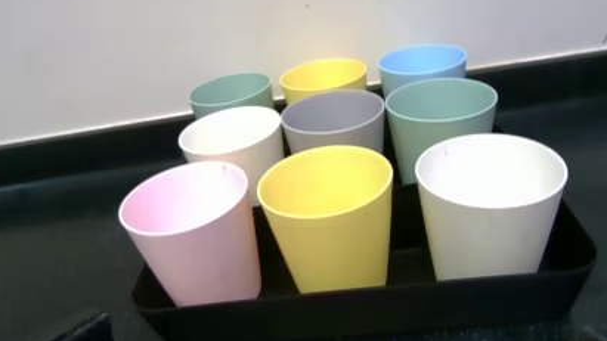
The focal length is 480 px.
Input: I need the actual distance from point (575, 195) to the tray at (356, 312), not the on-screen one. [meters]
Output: Approx. 0.200 m
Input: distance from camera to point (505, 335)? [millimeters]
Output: Approx. 263 mm
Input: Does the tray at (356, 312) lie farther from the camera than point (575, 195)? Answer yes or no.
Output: No
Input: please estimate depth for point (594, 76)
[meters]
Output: Approx. 0.466 m
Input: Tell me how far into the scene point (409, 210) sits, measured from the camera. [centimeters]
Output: Approx. 32.8 cm
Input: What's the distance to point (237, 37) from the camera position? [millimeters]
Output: Approx. 478 mm
